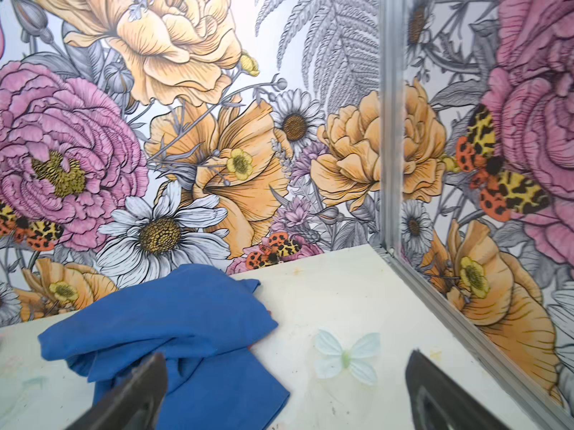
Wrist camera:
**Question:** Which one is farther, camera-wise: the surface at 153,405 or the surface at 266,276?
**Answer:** the surface at 266,276

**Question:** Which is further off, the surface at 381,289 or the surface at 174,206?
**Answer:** the surface at 174,206

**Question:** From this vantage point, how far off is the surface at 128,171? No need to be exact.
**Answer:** 0.53 m

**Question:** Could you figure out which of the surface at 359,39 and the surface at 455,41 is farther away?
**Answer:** the surface at 359,39

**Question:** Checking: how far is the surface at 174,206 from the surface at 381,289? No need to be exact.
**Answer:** 0.49 m

